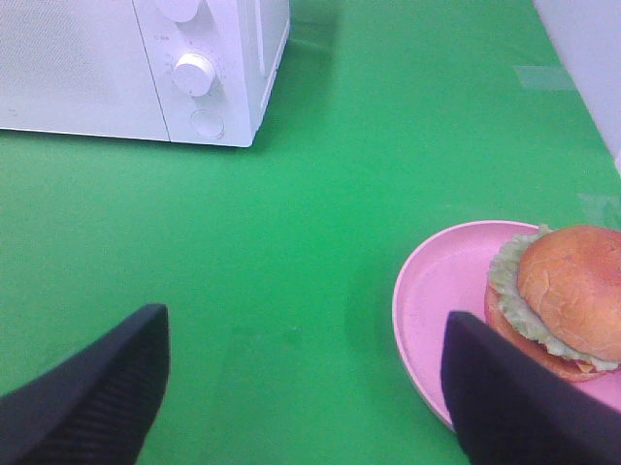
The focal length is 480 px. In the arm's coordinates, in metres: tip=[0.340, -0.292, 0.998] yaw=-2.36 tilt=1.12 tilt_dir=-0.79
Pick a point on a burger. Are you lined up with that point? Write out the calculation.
Burger: pixel (568, 295)
Spot straight below the gripper: below the picture
Gap right in the picture: about 0.177 m
Gap up in the picture: about 0.124 m
Picture right, in the arm's axes = (cos(yaw), sin(yaw)) = (cos(-2.36), sin(-2.36)) = (-0.710, -0.704)
Picture up, in the arm's axes = (-sin(yaw), cos(yaw)) = (0.704, -0.710)
Move = gap right * picture right + gap up * picture up = 0.177 * (-0.710, -0.704) + 0.124 * (0.704, -0.710) = (-0.038, -0.213) m
Target = tip + move = (0.340, -0.292) + (-0.038, -0.213) = (0.302, -0.505) m
Length of the move = sqrt((-0.038)^2 + (-0.213)^2) = 0.216 m
Lined up (within 0.02 m)? 0.216 >= 0.02, so no
